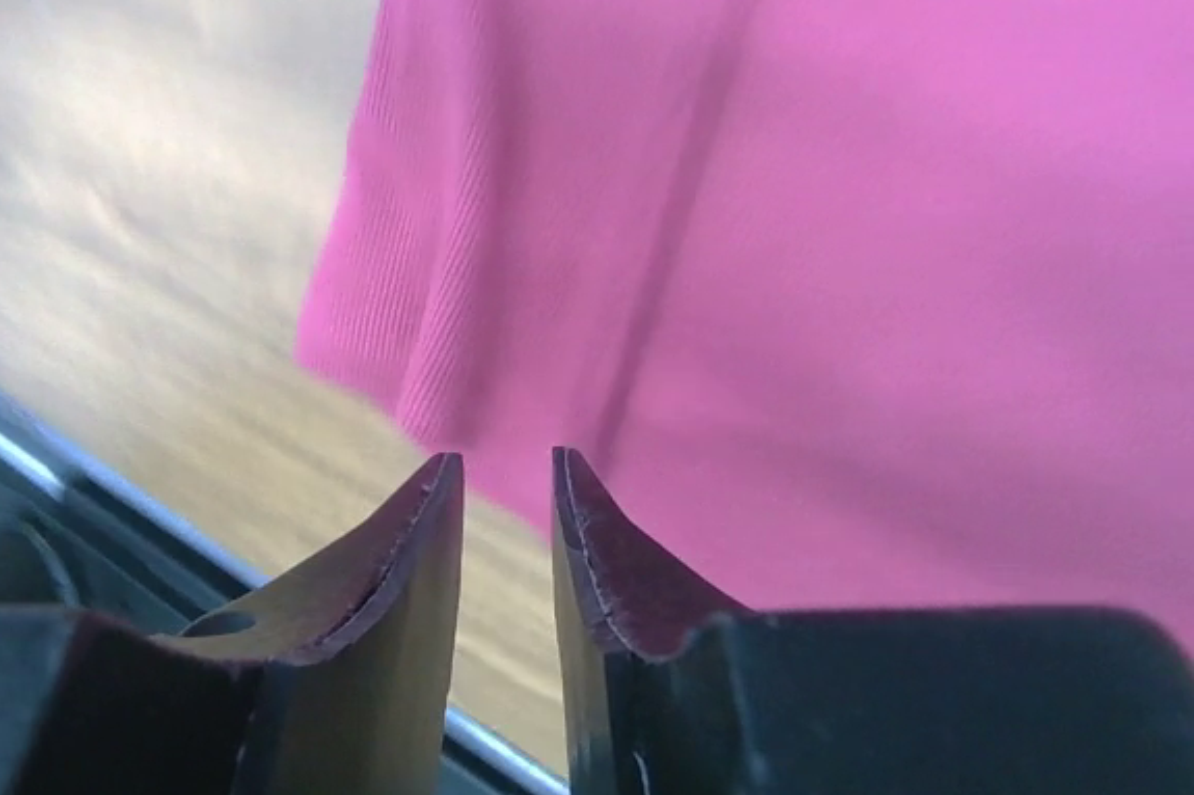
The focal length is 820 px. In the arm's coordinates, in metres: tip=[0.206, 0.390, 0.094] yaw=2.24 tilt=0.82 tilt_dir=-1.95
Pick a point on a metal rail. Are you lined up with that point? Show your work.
Metal rail: at (21, 447)
Where the gripper would land if it went straight down: (604, 416)
Gap right in the picture ≈ -0.282 m
Gap up in the picture ≈ -0.050 m
Picture right, in the arm's axes = (cos(yaw), sin(yaw)) = (cos(2.24), sin(2.24)) = (-0.620, 0.784)
Picture up, in the arm's axes = (-sin(yaw), cos(yaw)) = (-0.784, -0.620)
Move = gap right · picture right + gap up · picture up = -0.282 · (-0.620, 0.784) + (-0.050) · (-0.784, -0.620) = (0.214, -0.190) m
New position = tip + move = (0.206, 0.390) + (0.214, -0.190) = (0.420, 0.200) m
Length of the move = √(0.214² + (-0.190)²) = 0.286 m
Lined up (within 0.02 m)? 0.286 ≥ 0.02, so no
